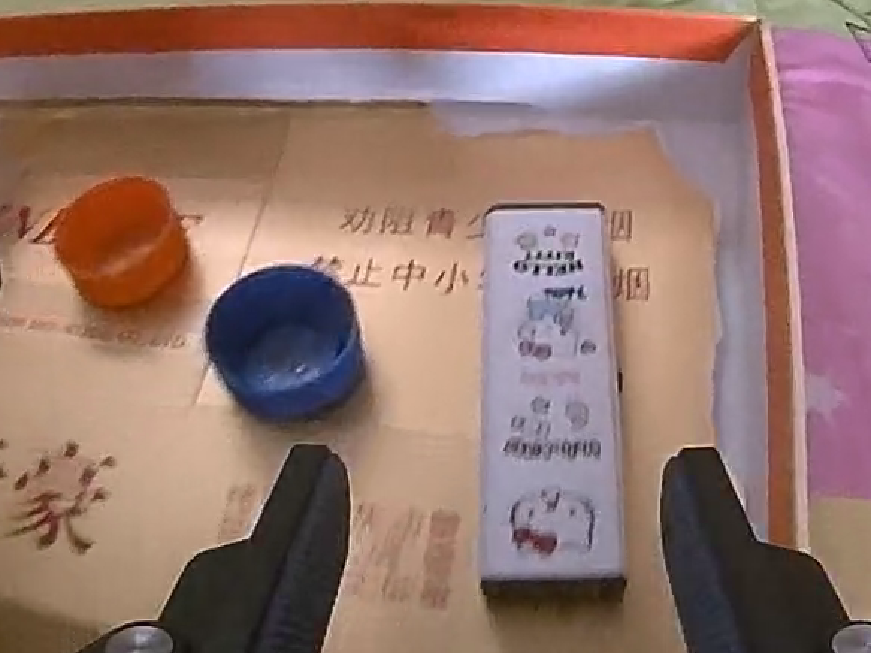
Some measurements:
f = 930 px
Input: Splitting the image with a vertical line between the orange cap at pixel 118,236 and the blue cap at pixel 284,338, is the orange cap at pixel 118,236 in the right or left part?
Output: left
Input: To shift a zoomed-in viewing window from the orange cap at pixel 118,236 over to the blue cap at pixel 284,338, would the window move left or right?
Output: right
